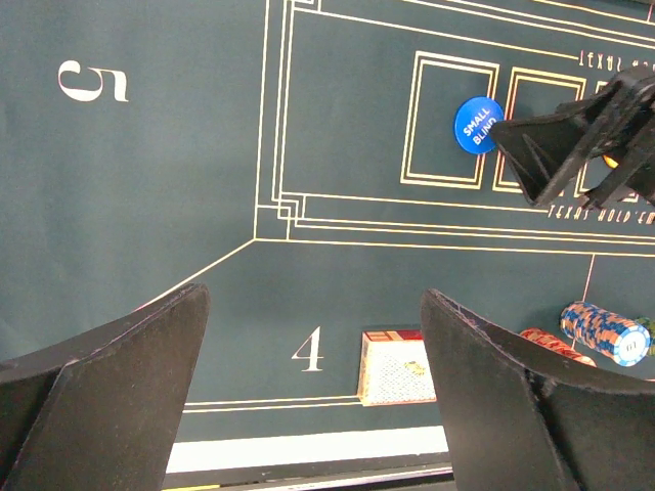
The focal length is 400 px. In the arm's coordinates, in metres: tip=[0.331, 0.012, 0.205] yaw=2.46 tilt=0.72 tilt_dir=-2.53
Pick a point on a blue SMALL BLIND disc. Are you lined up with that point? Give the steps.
Blue SMALL BLIND disc: at (478, 113)
Going straight down, the gripper lands at: (270, 226)
Gap right in the image ≈ 0.181 m
Gap up in the image ≈ 0.095 m
Image right, in the arm's axes = (cos(yaw), sin(yaw)) = (cos(2.46), sin(2.46)) = (-0.777, 0.630)
Image up, in the arm's axes = (-sin(yaw), cos(yaw)) = (-0.630, -0.777)
Move = gap right × image right + gap up × image up = 0.181 × (-0.777, 0.630) + 0.095 × (-0.630, -0.777) = (-0.200, 0.040) m
New position = tip + move = (0.331, 0.012) + (-0.200, 0.040) = (0.131, 0.052) m
Distance to move = √((-0.200)² + 0.040²) = 0.204 m
Lined up (within 0.02 m)? 0.204 ≥ 0.02, so no
